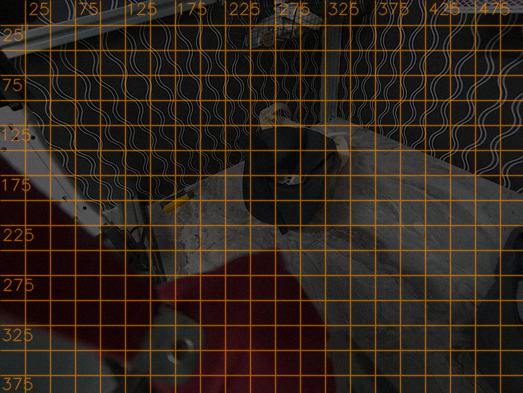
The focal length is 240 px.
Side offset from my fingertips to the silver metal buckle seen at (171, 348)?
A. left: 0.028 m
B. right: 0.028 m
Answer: A
